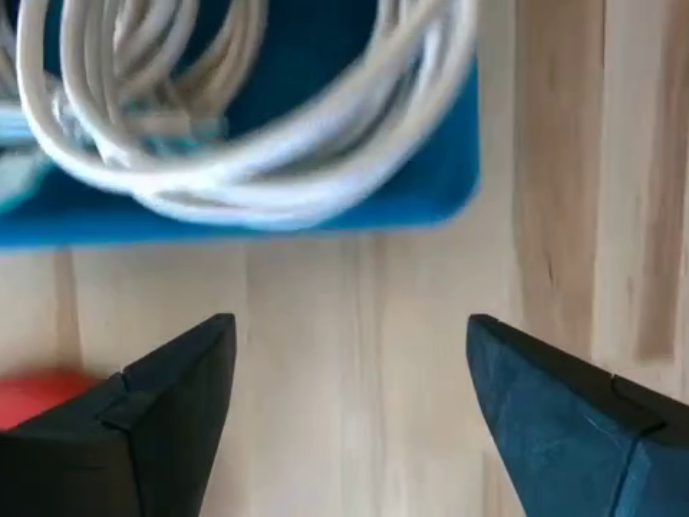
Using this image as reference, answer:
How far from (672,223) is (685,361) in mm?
73

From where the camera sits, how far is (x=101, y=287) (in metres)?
0.228

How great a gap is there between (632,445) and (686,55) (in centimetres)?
24.7

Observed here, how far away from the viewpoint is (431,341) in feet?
0.789

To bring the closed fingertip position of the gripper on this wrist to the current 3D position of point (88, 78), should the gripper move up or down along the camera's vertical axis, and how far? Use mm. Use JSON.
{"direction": "up", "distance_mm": 81}

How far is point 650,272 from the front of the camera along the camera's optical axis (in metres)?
0.243

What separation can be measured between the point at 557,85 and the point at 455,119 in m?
0.079

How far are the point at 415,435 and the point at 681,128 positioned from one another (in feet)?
0.667

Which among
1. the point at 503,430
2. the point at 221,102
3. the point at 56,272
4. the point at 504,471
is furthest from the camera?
the point at 504,471

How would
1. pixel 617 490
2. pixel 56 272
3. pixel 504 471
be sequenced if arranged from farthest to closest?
pixel 504 471 > pixel 56 272 > pixel 617 490

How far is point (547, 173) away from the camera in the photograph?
0.236 metres

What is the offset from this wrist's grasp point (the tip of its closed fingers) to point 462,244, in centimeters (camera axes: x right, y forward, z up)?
(5.5, 12.7, 2.7)

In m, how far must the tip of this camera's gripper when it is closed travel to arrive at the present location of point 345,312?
0.127

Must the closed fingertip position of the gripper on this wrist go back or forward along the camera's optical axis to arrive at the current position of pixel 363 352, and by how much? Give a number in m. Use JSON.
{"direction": "forward", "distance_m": 0.129}

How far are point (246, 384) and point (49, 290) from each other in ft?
0.363

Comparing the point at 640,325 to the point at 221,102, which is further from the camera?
the point at 640,325

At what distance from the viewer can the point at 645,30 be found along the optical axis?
23.2 cm

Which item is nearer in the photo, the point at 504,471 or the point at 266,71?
the point at 266,71

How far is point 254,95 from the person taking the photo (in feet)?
0.720

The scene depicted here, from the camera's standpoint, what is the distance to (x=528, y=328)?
24.3 centimetres

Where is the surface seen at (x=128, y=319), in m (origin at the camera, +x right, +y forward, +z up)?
(-0.110, 0.230, -0.031)

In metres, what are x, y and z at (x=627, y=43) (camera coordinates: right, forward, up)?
(0.137, 0.232, 0.104)

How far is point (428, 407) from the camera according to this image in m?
0.243

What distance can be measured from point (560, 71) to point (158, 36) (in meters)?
0.186

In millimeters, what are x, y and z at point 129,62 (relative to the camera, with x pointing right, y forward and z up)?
(-82, 173, 75)

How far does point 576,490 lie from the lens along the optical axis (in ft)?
0.239
